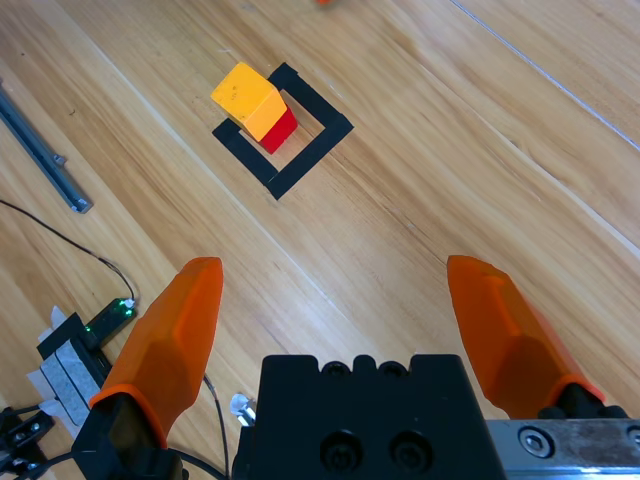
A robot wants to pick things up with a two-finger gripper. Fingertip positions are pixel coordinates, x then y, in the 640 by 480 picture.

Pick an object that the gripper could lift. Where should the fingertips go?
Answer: [[219, 136], [284, 78]]

